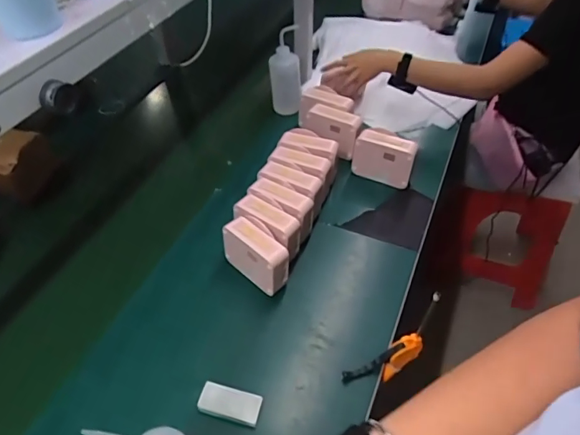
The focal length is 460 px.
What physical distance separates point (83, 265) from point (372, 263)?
1.926 ft

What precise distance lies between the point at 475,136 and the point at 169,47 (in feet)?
2.90

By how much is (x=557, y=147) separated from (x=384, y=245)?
0.62 metres

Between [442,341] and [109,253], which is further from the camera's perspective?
[442,341]

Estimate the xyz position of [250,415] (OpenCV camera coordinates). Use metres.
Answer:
(-0.058, 0.285, 0.655)

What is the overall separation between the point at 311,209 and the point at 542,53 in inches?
23.18

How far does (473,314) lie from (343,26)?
3.509ft

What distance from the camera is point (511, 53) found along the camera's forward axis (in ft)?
3.20

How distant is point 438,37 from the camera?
56.45 inches

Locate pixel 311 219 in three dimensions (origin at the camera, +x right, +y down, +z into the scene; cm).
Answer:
(3.9, 0.3, 86.0)

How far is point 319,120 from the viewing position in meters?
1.03

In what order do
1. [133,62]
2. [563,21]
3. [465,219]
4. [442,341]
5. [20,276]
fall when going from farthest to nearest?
[442,341]
[465,219]
[133,62]
[563,21]
[20,276]

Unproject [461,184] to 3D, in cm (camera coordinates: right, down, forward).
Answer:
(51.0, -9.9, 139.1)

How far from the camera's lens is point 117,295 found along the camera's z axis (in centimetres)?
95.5

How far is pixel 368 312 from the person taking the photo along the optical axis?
0.80 metres

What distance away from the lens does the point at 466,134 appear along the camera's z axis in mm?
1272

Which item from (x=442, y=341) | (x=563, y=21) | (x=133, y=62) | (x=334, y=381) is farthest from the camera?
(x=442, y=341)

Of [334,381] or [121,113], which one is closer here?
[334,381]

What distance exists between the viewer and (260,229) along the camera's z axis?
79.4cm

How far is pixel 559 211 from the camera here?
57.29 inches

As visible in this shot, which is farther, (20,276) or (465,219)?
(465,219)

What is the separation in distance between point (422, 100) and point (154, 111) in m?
0.74

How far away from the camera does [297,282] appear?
2.736 feet
